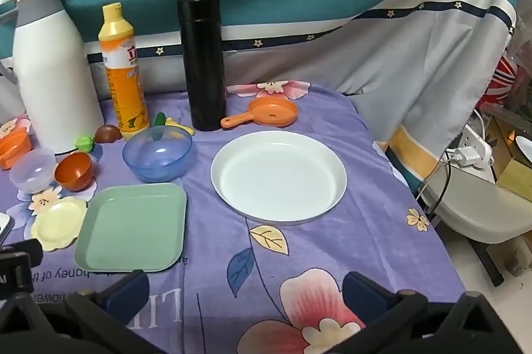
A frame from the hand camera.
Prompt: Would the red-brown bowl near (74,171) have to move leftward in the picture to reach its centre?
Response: No.

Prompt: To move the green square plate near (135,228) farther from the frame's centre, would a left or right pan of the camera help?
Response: Right.

